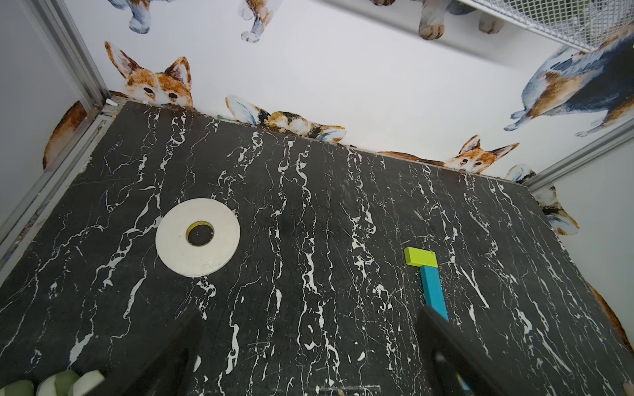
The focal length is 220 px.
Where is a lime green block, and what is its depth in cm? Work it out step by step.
Position in the image: (419, 257)
Endpoints: (405, 255), (436, 260)
Span in the image = sqrt((436 - 405)**2 + (260 - 255)**2) = 31 px
Real span ~ 6.4 cm
Distance = focal length * real span / span in the image = 220 * 6.4 / 31 = 45.4 cm
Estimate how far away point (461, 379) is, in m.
0.07
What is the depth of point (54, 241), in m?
0.31
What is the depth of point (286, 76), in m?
0.45
